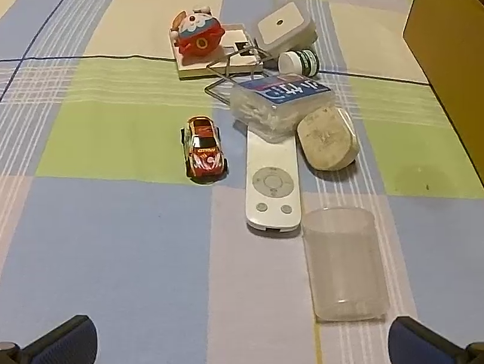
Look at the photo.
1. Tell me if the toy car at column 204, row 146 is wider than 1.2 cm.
yes
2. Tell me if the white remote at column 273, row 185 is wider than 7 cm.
no
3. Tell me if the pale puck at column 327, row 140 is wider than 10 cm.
no
